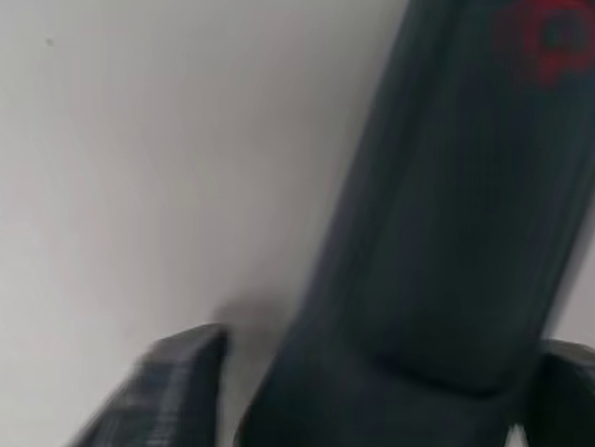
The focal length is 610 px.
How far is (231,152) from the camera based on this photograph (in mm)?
100

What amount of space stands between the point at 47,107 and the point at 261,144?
3.4cm

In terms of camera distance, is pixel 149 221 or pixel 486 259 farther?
pixel 149 221

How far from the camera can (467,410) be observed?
0.077 metres

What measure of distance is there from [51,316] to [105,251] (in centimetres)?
1.4

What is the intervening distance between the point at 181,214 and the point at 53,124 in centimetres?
2.4

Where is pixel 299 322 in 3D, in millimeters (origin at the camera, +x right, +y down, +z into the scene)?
(0, 13, 82)

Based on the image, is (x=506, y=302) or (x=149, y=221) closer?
(x=506, y=302)

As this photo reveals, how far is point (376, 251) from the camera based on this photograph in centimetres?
7.7

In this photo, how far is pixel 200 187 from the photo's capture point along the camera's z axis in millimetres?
100

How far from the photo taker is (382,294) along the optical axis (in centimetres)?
7.6

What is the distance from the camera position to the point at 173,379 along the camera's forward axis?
0.077 m

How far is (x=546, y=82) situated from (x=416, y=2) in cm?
2.2

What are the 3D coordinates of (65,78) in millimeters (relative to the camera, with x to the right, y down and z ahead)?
(-36, -22, 98)

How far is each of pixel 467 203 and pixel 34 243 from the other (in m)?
0.068

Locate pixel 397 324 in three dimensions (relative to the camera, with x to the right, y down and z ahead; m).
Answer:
(0.013, 0.013, 0.076)

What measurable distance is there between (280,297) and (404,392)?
3.2 centimetres

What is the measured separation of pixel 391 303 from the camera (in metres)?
0.076

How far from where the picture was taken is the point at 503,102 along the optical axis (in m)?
0.075

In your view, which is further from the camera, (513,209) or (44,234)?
(44,234)

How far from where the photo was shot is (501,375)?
0.078 m
